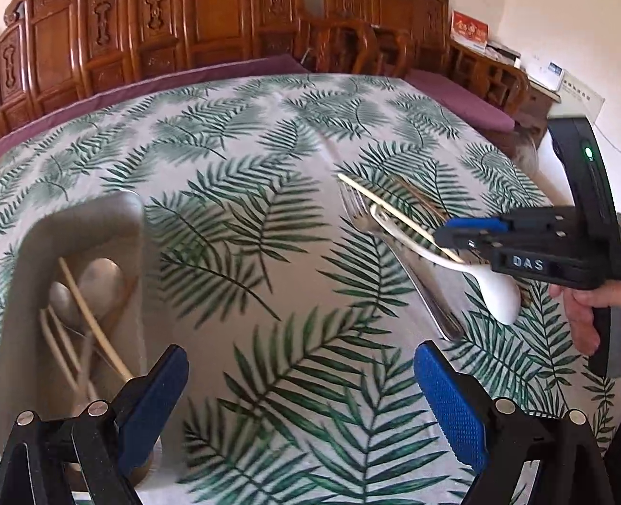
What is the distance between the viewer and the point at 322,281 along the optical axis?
0.740 ft

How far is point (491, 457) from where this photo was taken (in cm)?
4.8

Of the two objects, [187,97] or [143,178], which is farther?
[187,97]

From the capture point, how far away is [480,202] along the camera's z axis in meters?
0.323

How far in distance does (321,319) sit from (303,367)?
0.126 ft

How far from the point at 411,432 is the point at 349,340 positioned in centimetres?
7.8

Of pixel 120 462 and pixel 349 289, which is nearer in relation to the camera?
pixel 120 462

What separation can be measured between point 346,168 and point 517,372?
0.272 metres

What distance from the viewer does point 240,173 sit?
30.4 cm

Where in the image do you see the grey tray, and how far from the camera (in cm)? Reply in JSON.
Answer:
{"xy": [77, 226], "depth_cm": 19.2}

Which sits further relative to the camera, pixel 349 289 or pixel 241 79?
pixel 241 79

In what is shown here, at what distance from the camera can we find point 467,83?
1135 mm

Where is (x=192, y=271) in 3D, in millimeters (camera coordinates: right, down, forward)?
(-93, 15, 219)

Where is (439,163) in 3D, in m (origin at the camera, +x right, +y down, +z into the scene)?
(0.178, -0.124, 0.367)

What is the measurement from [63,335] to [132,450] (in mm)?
160

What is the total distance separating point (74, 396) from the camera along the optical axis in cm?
13.9

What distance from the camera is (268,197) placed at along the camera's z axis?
0.280 metres

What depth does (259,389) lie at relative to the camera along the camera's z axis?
168mm
